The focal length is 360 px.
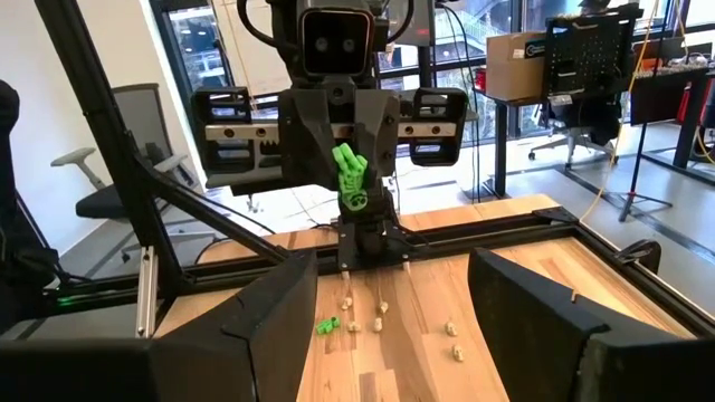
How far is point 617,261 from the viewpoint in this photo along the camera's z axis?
55.0 cm

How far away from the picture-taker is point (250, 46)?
2765 mm

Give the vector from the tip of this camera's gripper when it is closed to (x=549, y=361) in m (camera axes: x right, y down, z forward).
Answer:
(0.024, 0.012, -0.042)

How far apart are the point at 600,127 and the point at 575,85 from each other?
421 mm

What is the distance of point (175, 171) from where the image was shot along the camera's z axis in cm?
221.5

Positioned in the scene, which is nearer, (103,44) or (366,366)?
(366,366)

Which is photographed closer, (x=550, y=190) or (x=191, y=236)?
(x=191, y=236)

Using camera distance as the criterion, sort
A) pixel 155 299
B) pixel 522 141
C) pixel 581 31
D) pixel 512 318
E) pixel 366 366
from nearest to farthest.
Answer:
pixel 512 318
pixel 366 366
pixel 155 299
pixel 581 31
pixel 522 141

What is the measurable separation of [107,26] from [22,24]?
505mm

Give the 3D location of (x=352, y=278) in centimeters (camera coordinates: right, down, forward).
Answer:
(-2.1, 13.5, 62.6)

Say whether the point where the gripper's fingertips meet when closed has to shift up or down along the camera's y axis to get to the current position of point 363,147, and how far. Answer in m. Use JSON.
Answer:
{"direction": "up", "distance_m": 0.048}

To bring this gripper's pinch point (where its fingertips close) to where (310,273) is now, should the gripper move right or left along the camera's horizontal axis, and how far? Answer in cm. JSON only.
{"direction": "left", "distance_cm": 2.4}

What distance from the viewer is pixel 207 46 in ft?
10.403

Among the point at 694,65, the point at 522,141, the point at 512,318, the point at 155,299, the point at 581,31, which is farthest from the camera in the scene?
the point at 522,141

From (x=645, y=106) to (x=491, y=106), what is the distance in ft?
3.588

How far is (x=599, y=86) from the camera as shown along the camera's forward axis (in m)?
2.079

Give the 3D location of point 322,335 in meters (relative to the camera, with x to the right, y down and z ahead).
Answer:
(-0.060, 0.191, 0.511)

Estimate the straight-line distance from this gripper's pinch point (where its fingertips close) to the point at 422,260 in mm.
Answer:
555

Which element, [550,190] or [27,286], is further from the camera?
[550,190]

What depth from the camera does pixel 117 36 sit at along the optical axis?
276.8cm

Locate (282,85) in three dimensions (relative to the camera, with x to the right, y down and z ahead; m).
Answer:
(-0.663, -0.928, 2.911)

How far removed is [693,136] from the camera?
2.710 metres

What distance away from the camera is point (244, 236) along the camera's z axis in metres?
0.612

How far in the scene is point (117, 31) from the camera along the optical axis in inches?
108.74

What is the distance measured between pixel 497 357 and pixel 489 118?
3.380 meters

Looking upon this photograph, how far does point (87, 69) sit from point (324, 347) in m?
0.497

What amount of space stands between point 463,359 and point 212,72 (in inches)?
136.20
